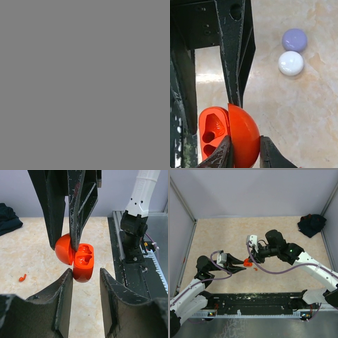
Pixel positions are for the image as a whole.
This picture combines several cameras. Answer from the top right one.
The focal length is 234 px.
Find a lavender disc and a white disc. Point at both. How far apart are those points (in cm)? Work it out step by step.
Lavender disc: pixel (294, 39), depth ≈ 45.6 cm
White disc: pixel (291, 63), depth ≈ 44.1 cm
Gap across the image ≈ 5.1 cm
Depth gap = 45.6 - 44.1 = 1.5 cm
Straight-line distance = sqrt(gap across the image^2 + depth gap^2) = sqrt(5.1^2 + 1.5^2) = 5.3 cm
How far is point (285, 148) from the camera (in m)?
0.421
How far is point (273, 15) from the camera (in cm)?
49.7
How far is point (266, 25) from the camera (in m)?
0.491
